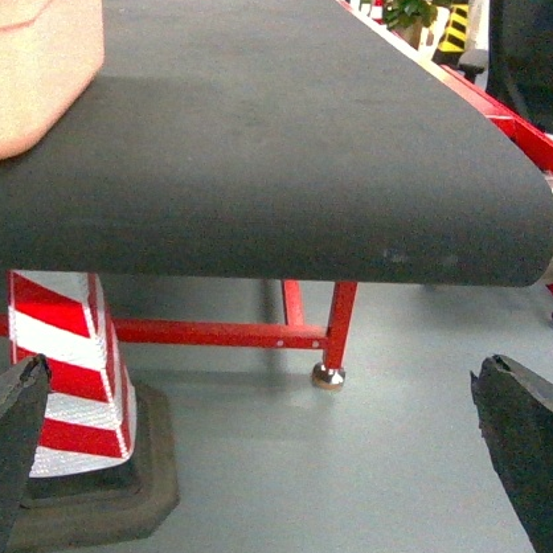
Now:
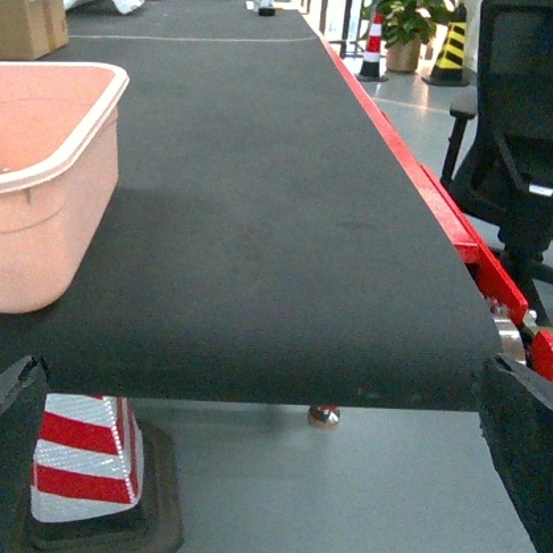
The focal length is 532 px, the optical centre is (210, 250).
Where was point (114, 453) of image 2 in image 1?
[104, 400]
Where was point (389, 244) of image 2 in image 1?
[411, 116]
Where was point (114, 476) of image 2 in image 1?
[104, 427]
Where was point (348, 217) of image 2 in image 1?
[362, 98]
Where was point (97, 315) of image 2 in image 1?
[73, 168]
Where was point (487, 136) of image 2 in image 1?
[498, 86]
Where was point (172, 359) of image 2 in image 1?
[162, 212]
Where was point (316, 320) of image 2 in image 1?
[332, 173]
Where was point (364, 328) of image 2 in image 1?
[388, 179]
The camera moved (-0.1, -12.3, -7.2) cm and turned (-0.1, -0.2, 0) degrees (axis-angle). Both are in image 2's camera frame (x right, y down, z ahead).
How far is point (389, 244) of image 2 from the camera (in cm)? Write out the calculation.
In image 1: (411, 116)
Lens distortion: small
Corrected for the turn = (411, 116) rotated by (0.1, 0.2, 0) degrees = (413, 115)
Disparity in y = 115 − 244 = -129 px
Pixels from centre = 115 − 250 = -135 px
Depth = (focal length × move down − pixels from centre × move ahead) ÷ disparity = (532 × (-12.3) − (-135) × (-7.2)) ÷ (-129) = (-6543.6 − 972) ÷ (-129) = -7515.6 ÷ (-129) = 58.3 cm
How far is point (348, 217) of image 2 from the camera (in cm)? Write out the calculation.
In image 1: (362, 98)
Lens distortion: small
Corrected for the turn = (362, 98) rotated by (0.1, 0.2, 0) degrees = (364, 97)
Disparity in y = 97 − 217 = -120 px
Pixels from centre = 97 − 250 = -153 px
Depth = (focal length × move down − pixels from centre × move ahead) ÷ disparity = (532 × (-12.3) − (-153) × (-7.2)) ÷ (-120) = (-6543.6 − 1101.6) ÷ (-120) = -7645.2 ÷ (-120) = 63.7 cm
